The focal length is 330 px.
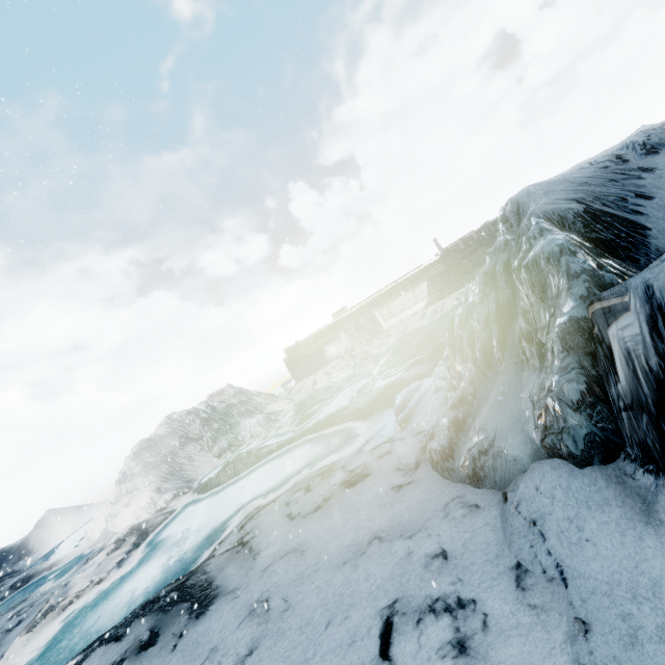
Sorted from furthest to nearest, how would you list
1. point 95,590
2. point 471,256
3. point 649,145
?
point 471,256 → point 95,590 → point 649,145

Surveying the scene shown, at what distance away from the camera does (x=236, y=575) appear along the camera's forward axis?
9766mm

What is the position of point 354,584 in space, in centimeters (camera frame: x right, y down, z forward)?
(44, 501, 661)

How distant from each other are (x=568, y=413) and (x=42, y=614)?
24.0 meters

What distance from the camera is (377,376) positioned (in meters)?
24.6

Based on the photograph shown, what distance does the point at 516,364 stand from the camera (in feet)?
24.3

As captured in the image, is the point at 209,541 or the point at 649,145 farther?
the point at 209,541

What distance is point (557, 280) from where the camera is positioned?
5.88 m

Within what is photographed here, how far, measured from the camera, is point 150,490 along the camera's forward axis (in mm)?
25359

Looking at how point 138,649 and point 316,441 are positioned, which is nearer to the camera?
point 138,649

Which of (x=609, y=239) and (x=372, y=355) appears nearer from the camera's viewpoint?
(x=609, y=239)

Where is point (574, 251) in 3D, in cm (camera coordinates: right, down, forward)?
(412, -137, 568)

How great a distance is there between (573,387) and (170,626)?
10826 mm

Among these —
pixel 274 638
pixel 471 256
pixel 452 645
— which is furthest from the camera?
pixel 471 256

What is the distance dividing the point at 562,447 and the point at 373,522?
4850 millimetres

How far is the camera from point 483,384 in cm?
809

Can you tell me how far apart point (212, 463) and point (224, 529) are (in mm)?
16438

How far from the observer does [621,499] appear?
4570mm

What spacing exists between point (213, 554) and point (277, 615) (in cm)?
607

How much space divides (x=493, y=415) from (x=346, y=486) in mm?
5396

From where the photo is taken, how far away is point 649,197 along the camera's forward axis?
7129mm

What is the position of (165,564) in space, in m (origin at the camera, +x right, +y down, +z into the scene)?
(-7.42, 10.33, 14.79)

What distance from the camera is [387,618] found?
5.41 m
